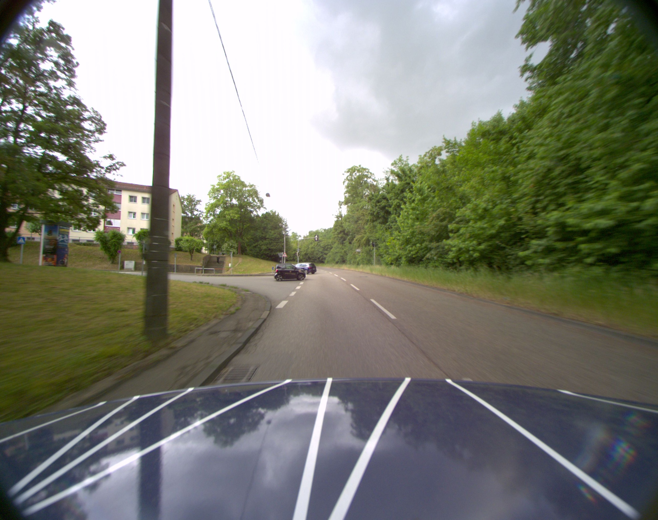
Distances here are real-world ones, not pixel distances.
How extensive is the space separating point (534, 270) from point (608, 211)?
10.8ft

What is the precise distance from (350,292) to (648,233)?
369 inches

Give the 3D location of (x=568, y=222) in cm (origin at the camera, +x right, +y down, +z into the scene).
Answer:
(565, -94, 548)

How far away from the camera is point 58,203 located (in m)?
13.9

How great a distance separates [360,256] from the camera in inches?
1296

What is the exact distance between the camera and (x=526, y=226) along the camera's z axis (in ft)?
24.5

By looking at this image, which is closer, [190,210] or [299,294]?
[299,294]

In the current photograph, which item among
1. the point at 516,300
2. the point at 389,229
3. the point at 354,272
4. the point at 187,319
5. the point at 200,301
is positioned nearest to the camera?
the point at 187,319

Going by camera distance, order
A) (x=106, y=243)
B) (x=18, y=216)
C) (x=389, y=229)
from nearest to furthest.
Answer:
(x=18, y=216)
(x=389, y=229)
(x=106, y=243)

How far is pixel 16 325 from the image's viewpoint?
12.9 feet

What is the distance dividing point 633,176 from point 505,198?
3.99m

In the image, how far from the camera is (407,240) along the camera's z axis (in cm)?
1514

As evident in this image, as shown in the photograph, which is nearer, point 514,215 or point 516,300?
point 516,300

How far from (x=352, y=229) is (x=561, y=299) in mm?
32745

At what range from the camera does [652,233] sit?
4.26 metres

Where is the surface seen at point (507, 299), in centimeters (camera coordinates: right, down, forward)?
(522, 108, 679)

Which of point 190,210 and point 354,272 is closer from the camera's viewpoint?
point 354,272

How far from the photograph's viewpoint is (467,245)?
10.1m

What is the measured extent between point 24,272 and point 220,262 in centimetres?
3804

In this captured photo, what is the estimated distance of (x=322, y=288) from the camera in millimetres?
14619

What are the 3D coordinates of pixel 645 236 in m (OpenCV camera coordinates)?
(5.99, -0.50, 4.39)

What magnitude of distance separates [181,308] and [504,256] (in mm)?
10955

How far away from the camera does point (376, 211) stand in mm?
24450
